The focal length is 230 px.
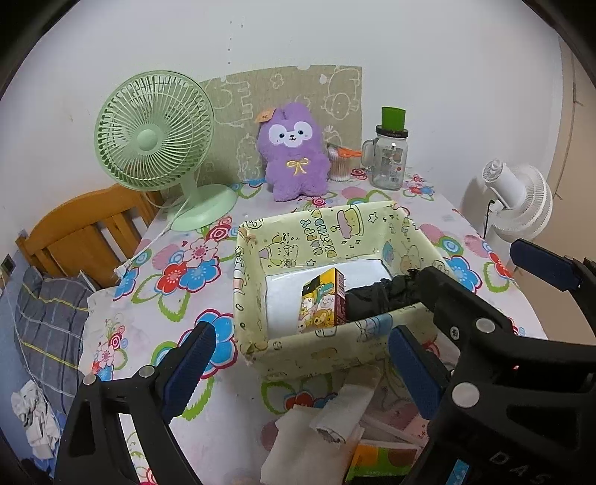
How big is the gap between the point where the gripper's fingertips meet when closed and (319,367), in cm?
8.8

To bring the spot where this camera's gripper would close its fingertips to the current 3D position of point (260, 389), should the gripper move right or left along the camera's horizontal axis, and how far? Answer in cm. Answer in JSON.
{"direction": "left", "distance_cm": 4.2}

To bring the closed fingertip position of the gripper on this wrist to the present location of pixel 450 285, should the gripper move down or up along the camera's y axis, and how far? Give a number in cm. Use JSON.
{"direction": "up", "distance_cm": 2.5}

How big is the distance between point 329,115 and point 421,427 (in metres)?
0.604

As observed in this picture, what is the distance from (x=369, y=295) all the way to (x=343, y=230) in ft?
0.288

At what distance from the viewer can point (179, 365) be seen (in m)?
0.075

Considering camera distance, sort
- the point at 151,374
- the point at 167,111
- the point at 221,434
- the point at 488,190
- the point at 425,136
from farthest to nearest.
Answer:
the point at 488,190 > the point at 425,136 > the point at 167,111 > the point at 221,434 > the point at 151,374

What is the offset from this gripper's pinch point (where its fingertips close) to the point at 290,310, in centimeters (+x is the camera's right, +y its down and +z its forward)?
(-1.2, 2.6, 14.5)

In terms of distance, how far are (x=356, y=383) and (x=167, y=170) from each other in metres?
0.399

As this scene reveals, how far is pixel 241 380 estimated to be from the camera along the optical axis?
8.67 inches

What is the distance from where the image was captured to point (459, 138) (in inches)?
20.27

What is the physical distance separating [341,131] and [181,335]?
1.806 feet

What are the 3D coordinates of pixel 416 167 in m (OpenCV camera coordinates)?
(0.348, -0.280, 0.587)

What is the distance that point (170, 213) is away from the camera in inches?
17.85

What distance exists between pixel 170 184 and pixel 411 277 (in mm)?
403

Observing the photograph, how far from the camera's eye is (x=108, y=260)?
2.048 ft

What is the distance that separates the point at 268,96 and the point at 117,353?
0.579 m

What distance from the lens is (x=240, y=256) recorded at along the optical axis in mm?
215

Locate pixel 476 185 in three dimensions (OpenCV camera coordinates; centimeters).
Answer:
(66.4, -28.1, 64.0)

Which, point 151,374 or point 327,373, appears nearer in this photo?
point 151,374

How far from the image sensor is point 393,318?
15.4 cm

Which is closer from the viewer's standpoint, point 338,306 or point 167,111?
point 338,306

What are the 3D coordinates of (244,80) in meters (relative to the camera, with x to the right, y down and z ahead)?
(-0.126, -0.403, 0.386)

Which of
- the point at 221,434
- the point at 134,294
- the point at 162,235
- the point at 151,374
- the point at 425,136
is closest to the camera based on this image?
the point at 151,374

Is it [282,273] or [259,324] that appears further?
[282,273]

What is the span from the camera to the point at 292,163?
0.427 metres

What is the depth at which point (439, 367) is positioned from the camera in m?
0.069
